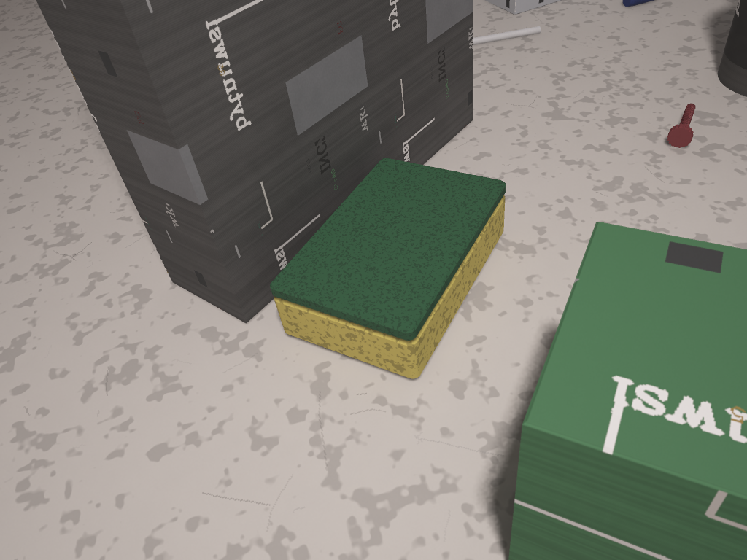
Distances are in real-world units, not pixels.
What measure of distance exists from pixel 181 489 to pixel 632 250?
0.542 ft

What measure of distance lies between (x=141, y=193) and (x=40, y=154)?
0.675ft

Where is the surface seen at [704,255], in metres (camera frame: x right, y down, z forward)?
(0.084, -0.006, 0.152)

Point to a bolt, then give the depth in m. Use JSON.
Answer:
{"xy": [683, 130], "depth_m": 0.313}

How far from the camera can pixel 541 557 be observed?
0.530 ft

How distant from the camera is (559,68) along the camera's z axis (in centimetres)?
40.3

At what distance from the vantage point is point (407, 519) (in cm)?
19.1

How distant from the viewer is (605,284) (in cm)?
14.9

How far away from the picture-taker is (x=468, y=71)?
34.0 cm

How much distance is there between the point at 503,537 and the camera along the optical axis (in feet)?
0.601

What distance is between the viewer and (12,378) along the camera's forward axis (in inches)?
10.02

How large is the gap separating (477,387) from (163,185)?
0.141 meters

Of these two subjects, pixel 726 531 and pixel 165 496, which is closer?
pixel 726 531

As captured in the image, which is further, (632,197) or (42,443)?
(632,197)

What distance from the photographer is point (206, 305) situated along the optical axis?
274mm

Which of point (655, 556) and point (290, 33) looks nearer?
point (655, 556)

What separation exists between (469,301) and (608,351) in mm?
123

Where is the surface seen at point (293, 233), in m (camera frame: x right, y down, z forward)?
(-0.036, -0.021, 0.265)
